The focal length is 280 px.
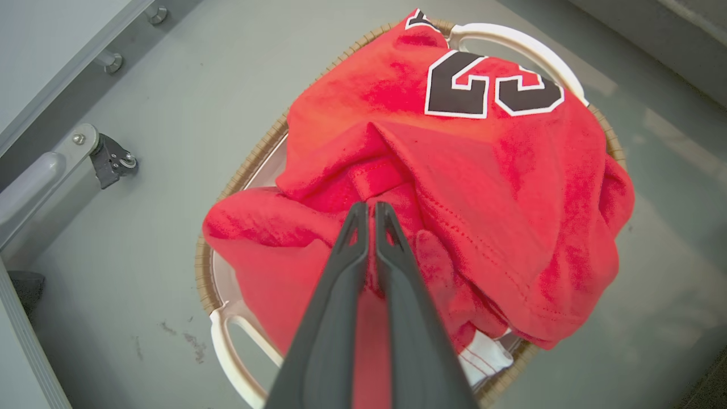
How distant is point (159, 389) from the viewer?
13.31 inches

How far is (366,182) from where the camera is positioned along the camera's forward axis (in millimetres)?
139

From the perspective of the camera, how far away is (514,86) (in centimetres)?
17.7

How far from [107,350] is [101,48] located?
1.420 feet

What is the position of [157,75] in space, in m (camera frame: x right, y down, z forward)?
(-0.336, -0.193, 0.433)

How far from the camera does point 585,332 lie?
291 millimetres

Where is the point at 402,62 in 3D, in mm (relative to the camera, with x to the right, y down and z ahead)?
(25, -88, 185)

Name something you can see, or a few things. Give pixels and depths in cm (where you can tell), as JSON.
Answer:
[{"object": "clothing", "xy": [466, 187]}, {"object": "basket", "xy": [250, 165], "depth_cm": 21.3}]

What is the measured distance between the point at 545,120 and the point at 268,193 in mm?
169

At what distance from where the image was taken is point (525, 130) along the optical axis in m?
0.17

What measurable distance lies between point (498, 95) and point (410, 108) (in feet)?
0.19

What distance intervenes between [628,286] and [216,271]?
1.363 feet

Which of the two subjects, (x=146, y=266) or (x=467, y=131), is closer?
(x=467, y=131)

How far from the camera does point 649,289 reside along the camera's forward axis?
289 millimetres

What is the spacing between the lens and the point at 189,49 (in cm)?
43.4

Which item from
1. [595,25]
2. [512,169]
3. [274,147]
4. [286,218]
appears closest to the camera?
[286,218]

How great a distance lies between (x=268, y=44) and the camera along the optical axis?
415 mm

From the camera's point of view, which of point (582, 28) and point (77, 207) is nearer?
point (582, 28)
